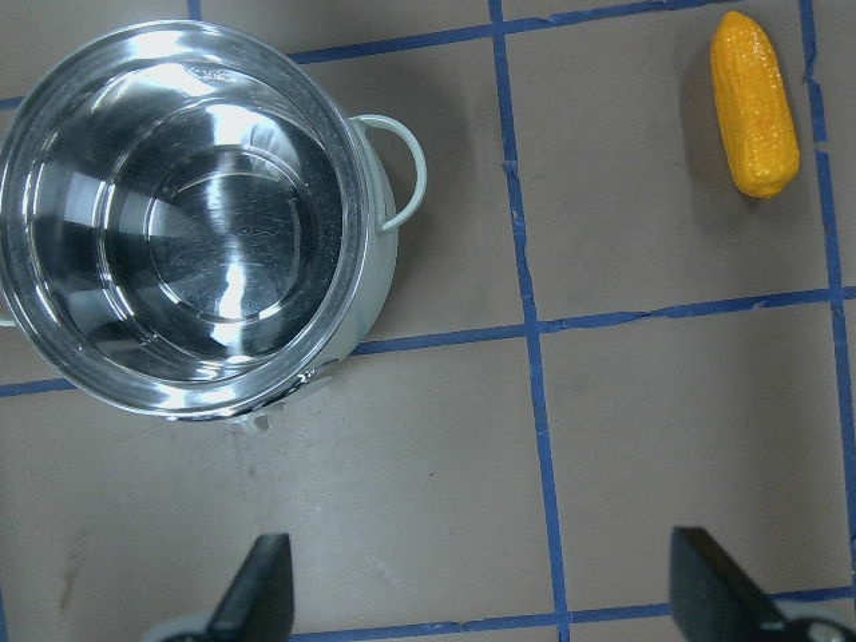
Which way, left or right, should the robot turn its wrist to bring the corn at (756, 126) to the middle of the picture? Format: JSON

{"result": "right"}

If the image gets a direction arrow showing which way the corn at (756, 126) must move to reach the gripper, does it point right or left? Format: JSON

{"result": "left"}

